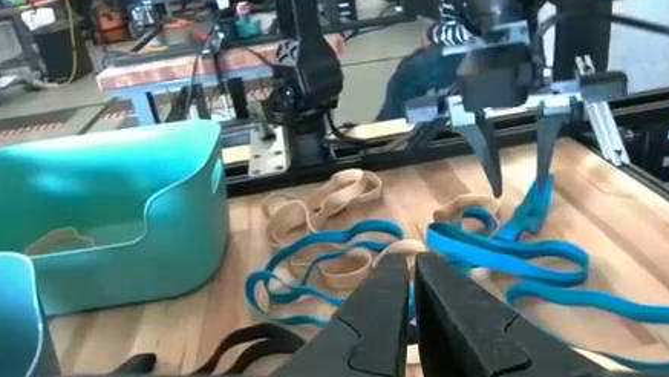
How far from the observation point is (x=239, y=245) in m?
0.544

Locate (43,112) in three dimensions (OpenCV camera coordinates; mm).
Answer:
(-2440, -637, 4329)

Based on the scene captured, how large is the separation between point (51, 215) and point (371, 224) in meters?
0.382

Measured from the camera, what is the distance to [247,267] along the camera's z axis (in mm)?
506

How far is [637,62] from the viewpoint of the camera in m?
2.301

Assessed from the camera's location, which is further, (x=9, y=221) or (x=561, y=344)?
(x=9, y=221)

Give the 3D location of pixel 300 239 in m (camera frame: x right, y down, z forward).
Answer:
(-0.032, 0.050, 0.486)

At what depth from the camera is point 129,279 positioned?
0.453m

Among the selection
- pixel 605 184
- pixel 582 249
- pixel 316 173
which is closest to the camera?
pixel 582 249

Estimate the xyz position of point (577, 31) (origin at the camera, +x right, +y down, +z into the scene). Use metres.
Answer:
(0.314, -0.202, 0.617)

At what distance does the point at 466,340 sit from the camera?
0.220 feet

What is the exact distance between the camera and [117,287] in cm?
45.8

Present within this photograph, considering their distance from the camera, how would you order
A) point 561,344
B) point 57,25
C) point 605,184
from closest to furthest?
1. point 561,344
2. point 605,184
3. point 57,25

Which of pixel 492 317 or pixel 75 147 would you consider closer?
pixel 492 317

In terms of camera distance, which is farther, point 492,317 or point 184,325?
point 184,325

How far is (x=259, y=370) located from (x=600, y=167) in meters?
0.460

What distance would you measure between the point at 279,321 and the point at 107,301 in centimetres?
16.9

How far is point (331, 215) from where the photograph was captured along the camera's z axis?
564mm

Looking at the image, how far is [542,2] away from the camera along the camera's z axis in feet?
1.238

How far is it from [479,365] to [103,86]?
176.2cm

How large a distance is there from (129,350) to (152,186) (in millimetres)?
225

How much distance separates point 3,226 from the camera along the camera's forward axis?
1.850ft

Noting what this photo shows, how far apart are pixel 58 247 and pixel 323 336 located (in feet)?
1.941
